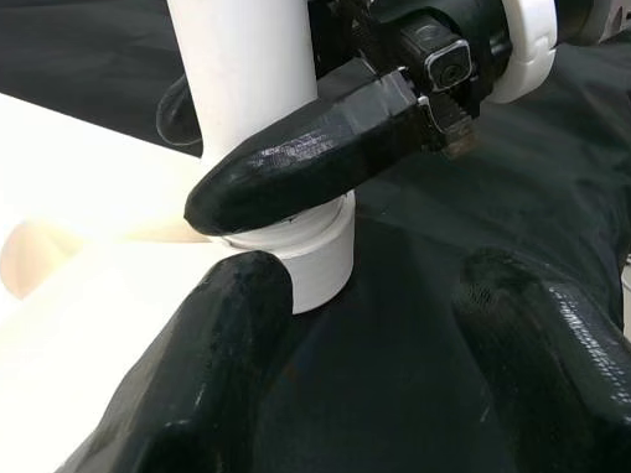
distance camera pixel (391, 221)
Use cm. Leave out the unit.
23.7
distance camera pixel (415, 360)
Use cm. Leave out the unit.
18.8
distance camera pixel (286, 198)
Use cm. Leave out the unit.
12.8
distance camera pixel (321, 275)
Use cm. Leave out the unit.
18.9
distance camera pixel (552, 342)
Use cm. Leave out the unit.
6.6
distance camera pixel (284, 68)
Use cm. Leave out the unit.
13.7
